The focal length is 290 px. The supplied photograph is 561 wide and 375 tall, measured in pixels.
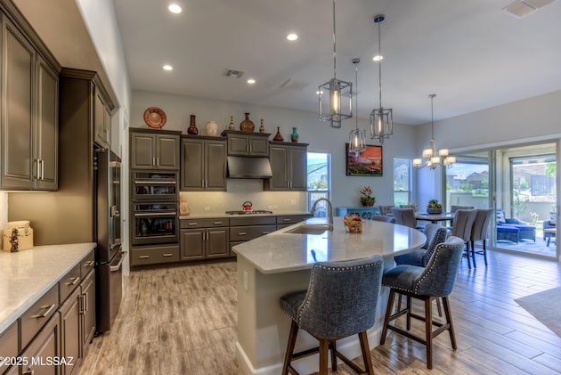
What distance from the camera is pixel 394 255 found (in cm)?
204

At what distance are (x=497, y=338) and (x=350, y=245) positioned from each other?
5.58 ft

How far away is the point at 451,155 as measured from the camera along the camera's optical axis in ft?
23.9

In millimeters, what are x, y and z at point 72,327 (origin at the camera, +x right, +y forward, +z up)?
(-1381, 1934, -930)

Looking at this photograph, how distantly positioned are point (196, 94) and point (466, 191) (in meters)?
6.67

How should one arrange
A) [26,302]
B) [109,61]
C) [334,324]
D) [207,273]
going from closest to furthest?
[26,302] < [334,324] < [109,61] < [207,273]

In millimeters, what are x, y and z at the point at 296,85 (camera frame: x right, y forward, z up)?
(273, 5064, 1777)

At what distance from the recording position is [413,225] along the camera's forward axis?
5.20 metres

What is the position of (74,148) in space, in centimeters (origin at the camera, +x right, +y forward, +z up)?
(-178, 252, 34)

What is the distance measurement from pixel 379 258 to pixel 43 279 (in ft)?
6.17

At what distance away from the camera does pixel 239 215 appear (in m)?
5.56

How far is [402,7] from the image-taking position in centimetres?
293

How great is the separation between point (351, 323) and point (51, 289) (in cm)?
167

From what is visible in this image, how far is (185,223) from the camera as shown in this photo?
16.8 feet

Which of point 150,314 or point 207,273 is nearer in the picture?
point 150,314

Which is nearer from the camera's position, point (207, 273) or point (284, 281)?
point (284, 281)

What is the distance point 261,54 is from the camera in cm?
396

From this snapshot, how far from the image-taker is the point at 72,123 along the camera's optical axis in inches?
99.2

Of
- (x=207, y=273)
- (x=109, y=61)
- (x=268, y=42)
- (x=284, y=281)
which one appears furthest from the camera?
(x=207, y=273)

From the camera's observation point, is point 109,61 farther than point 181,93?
No

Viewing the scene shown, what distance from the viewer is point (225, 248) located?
5391 millimetres

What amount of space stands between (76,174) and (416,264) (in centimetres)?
338

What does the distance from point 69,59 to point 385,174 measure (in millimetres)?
7114
